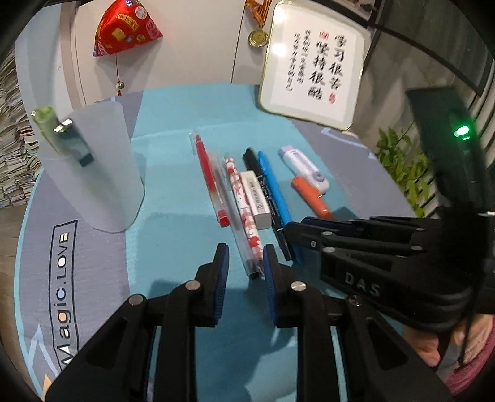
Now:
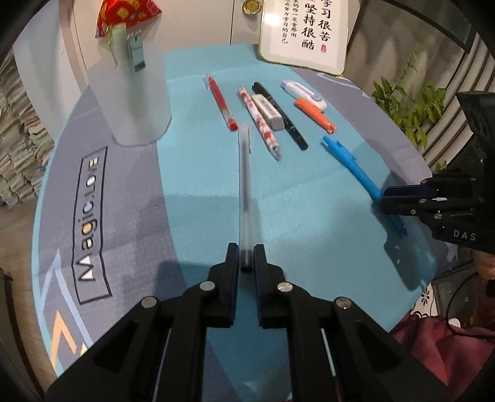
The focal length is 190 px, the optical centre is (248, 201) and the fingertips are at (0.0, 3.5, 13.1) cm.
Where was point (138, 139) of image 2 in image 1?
[106, 226]
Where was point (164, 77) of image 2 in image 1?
[129, 154]
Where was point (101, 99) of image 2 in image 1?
[59, 182]
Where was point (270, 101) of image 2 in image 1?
[260, 184]
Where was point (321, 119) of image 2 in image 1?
[319, 204]
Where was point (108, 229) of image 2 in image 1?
[82, 326]
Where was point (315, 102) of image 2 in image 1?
[316, 183]
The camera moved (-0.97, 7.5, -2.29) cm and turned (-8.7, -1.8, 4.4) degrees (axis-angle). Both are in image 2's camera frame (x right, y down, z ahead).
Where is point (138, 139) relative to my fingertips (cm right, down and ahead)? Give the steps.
In image 1: (106, 226)
Lens distortion: too large to triangulate
Depth by eye ≈ 16.3 cm
Right of the camera ≈ -11.3 cm
Down from the camera ≈ -6.4 cm
From the fingertips = (right, down, depth) - fingertips = (-11.3, -6.4, 16.3) - (0.0, 3.5, 13.1) = (-11.3, -9.9, 3.2) cm
If I closed now, would that point be between the fingertips? no
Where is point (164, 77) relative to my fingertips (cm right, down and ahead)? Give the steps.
In image 1: (129, 154)
Lens distortion: too large to triangulate
Depth by eye ≈ 15.1 cm
Right of the camera ≈ -8.7 cm
Down from the camera ≈ -12.9 cm
From the fingertips = (right, down, depth) - fingertips = (-8.7, -12.9, 15.1) - (0.0, 3.5, 13.1) = (-8.7, -16.4, 2.0) cm
If I closed now, would that point be between the fingertips? no
